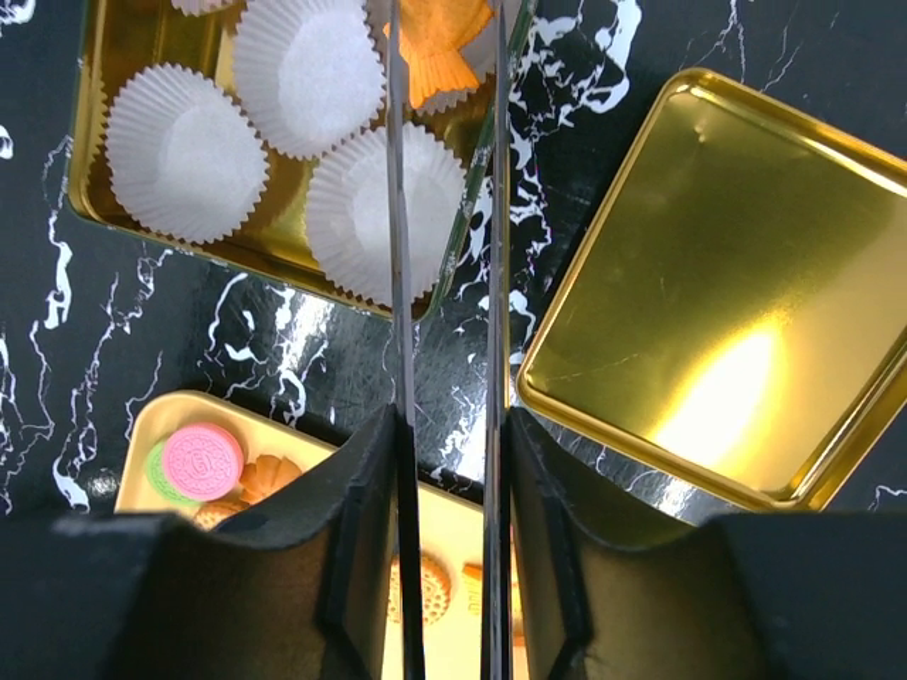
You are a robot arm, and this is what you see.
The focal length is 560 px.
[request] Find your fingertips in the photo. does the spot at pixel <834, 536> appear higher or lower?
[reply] lower
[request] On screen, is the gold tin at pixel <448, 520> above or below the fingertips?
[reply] below
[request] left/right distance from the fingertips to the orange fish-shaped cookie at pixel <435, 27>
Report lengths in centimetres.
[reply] 0.7 centimeters left
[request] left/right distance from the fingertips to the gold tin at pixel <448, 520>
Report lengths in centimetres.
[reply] 0.4 centimeters left
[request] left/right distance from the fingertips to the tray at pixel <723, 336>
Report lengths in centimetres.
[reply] 13.6 centimeters right
